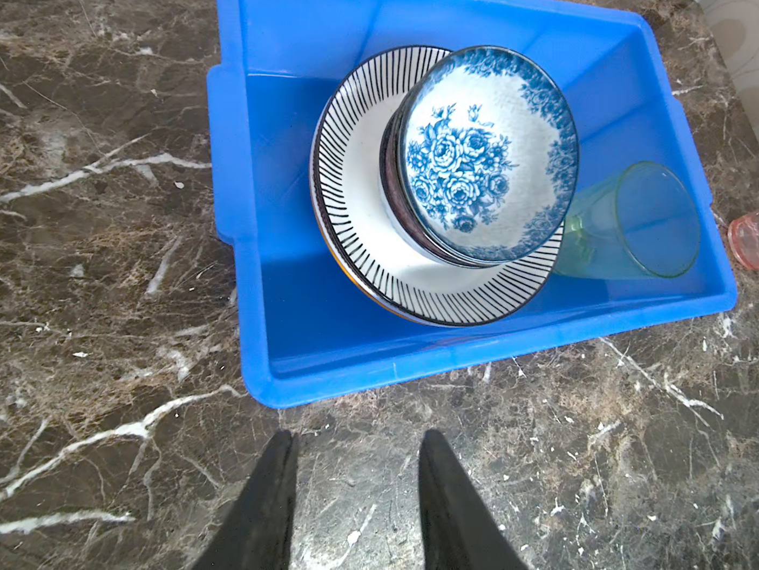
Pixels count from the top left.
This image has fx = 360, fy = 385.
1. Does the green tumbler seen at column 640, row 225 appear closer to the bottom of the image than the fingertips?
No.
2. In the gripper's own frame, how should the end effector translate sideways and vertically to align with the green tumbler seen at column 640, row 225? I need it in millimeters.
The gripper should go 254mm right and 41mm down.
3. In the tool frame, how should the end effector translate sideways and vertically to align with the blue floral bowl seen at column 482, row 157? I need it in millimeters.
You'd move 92mm right and 25mm up.
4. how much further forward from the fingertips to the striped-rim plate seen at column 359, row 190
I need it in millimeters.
Approximately 199mm.
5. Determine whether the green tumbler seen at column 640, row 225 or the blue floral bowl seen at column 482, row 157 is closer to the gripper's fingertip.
Closest is the blue floral bowl.
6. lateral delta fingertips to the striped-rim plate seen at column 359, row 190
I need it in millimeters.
From here, 5mm right.
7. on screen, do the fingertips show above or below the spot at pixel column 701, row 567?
The fingertips appear above the spot at pixel column 701, row 567 in the shot.
